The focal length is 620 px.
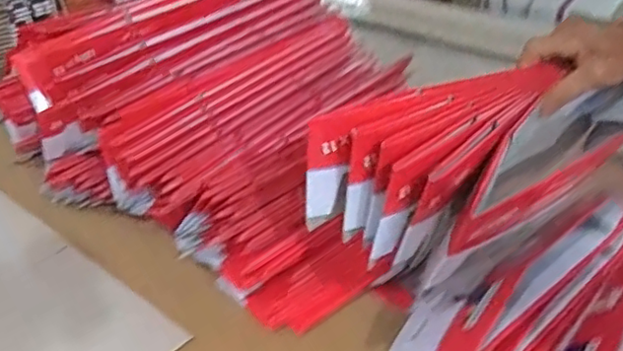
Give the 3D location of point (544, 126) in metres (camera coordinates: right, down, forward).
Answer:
(0.227, -0.047, 0.615)

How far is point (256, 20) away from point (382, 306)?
0.38 meters

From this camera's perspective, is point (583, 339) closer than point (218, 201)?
Yes

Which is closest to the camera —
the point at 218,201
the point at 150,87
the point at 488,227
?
the point at 488,227

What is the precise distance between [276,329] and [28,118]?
419 millimetres

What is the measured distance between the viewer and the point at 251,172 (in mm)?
663

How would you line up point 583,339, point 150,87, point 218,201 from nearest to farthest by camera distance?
point 583,339
point 218,201
point 150,87

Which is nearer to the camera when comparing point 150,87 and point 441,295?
point 441,295

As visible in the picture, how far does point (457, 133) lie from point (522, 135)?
0.491ft

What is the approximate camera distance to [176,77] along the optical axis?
2.322 ft

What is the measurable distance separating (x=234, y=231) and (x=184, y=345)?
4.78 inches

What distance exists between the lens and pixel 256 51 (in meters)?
0.75

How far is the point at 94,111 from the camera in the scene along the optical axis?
2.204 ft

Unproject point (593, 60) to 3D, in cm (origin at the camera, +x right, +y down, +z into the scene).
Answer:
(25.5, -10.4, 57.3)

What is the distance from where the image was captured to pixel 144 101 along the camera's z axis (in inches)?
26.90

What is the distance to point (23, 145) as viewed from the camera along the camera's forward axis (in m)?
0.79

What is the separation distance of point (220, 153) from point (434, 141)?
0.27m

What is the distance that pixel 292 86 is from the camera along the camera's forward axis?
739mm

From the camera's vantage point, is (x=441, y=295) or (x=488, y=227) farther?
(x=441, y=295)

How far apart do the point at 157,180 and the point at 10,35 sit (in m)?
0.41

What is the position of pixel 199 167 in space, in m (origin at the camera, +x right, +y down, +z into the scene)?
(-0.118, -0.009, 0.650)

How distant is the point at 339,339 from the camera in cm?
61.7

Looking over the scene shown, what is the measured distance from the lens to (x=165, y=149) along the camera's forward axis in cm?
64.8
